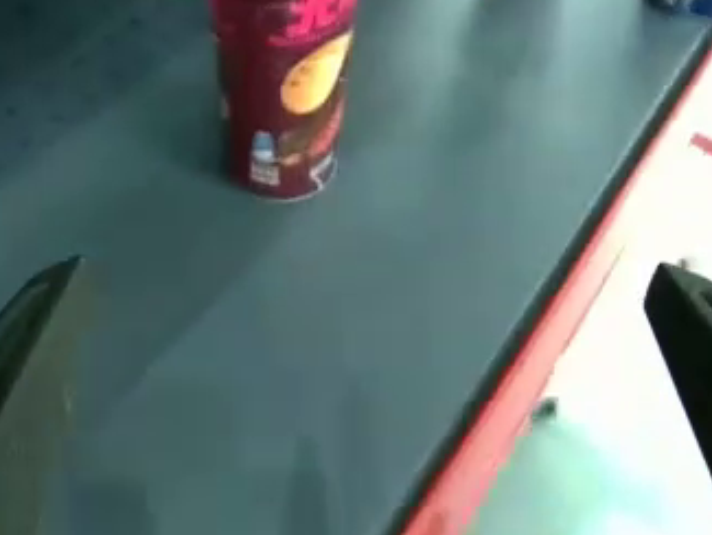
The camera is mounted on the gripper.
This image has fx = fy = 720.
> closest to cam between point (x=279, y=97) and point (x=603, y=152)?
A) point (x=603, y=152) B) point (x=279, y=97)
B
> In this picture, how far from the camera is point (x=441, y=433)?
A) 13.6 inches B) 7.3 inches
A
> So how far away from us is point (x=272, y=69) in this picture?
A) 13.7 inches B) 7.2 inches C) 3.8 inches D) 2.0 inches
A
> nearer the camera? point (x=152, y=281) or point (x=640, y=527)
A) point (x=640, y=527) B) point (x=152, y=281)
B
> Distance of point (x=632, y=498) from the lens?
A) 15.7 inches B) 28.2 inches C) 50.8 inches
C
